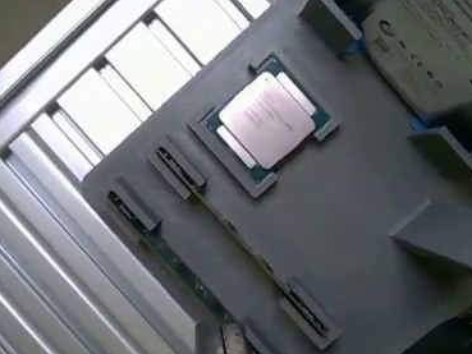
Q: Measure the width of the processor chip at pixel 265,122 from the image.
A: 0.048 meters
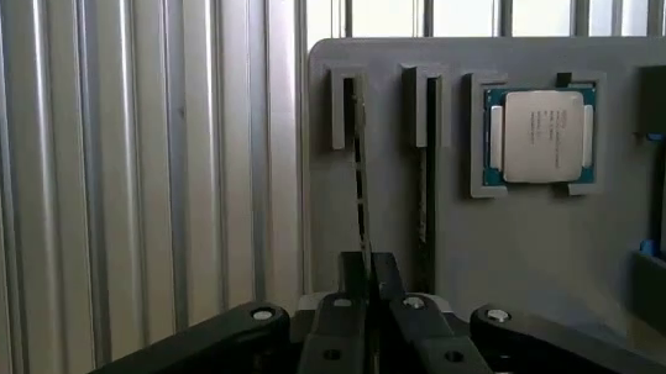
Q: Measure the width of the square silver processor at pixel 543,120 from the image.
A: 0.038 meters
